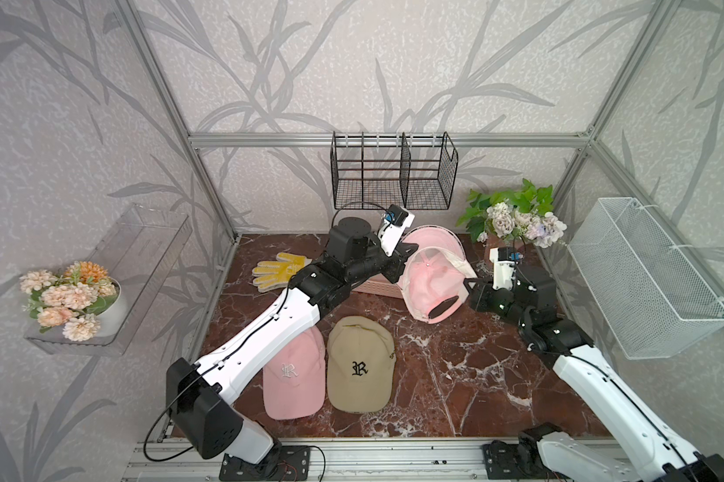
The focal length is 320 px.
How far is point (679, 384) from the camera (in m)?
0.712
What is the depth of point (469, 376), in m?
0.886
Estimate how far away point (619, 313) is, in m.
0.933
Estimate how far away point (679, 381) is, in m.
0.709
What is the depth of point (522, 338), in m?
0.576
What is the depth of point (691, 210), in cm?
69.0
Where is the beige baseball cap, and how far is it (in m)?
(360, 353), 0.830 m
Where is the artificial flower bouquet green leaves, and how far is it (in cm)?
(526, 212), 87.0 cm
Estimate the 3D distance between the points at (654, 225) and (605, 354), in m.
0.411
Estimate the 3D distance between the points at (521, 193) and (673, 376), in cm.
54.4
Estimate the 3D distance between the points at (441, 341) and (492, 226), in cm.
36.2
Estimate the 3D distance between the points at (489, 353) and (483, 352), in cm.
1.7
